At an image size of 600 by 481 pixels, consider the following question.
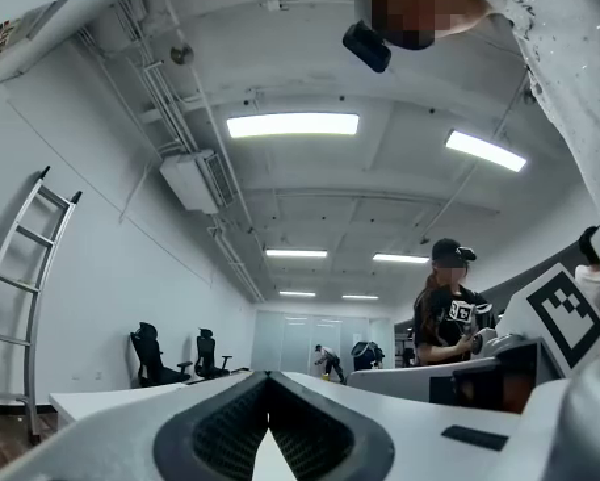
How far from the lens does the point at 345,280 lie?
664.7 cm

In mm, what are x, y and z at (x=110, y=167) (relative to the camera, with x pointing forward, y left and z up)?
(1507, 1917, 872)

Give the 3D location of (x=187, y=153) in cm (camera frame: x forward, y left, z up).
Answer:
(226.0, 140.1, 118.6)

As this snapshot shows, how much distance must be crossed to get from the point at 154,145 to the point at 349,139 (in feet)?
8.380

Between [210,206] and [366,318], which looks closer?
[210,206]

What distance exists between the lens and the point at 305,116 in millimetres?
1710

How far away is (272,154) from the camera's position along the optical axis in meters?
2.831

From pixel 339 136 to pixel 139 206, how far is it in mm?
2706

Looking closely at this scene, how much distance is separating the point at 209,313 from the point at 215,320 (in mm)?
433

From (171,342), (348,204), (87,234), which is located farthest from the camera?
(348,204)

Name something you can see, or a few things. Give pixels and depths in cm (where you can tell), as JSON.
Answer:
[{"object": "person", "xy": [449, 313]}, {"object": "office chairs", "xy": [149, 359], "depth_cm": 157.4}, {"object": "ladder", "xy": [9, 323]}, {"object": "pale counter", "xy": [109, 402], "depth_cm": 24.5}]

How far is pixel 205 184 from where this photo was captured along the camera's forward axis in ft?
8.129

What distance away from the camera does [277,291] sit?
654.3 centimetres

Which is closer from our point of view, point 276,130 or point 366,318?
point 276,130

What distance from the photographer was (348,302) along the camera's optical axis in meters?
6.251

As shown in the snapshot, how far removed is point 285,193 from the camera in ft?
11.223

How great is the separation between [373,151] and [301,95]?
1256 millimetres

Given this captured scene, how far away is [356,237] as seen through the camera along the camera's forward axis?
4894mm
